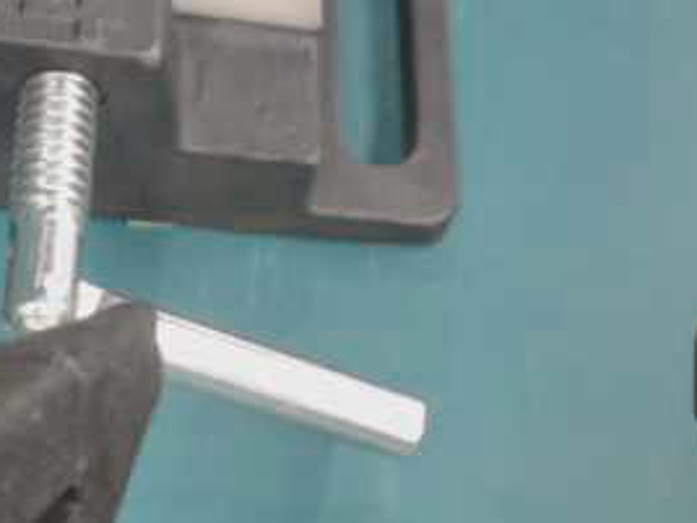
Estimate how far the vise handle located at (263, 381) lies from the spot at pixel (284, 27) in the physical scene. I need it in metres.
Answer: My estimate is 0.080 meters.
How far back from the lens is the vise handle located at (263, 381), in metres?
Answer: The vise handle located at (263, 381) sits about 0.284 meters away.
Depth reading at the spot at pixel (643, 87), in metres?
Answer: The camera is 0.376 meters from the spot at pixel (643, 87).
